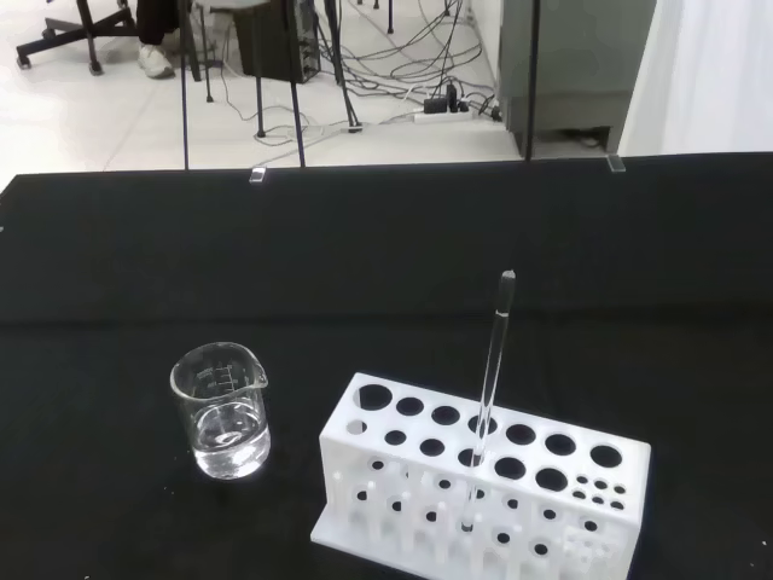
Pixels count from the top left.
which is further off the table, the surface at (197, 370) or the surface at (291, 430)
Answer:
It's the surface at (197, 370).
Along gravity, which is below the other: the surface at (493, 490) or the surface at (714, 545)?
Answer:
The surface at (714, 545) is lower.
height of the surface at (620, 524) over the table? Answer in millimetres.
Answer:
It's 88 millimetres up.
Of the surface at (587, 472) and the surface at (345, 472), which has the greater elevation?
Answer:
The surface at (587, 472) is higher.
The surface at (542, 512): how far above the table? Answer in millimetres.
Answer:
It's 74 millimetres up.
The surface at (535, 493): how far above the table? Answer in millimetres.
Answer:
It's 92 millimetres up.
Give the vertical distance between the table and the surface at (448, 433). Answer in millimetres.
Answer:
It's 91 millimetres up.
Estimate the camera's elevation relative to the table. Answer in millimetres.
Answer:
It's 504 millimetres up.
